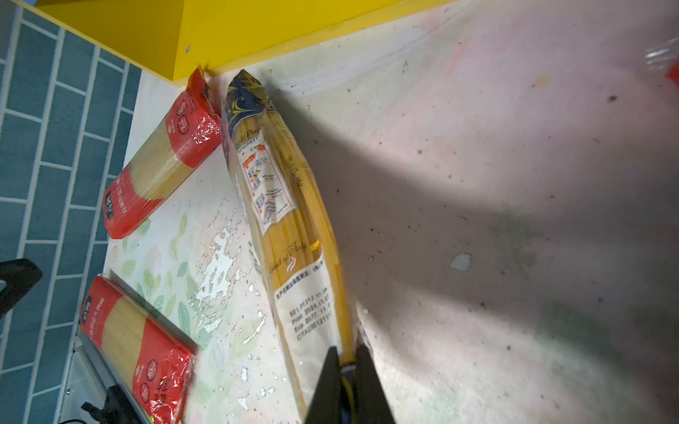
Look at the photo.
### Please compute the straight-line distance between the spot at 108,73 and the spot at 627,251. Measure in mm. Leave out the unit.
708

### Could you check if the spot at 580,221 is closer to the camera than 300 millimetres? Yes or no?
yes

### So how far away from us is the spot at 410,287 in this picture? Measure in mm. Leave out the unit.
163

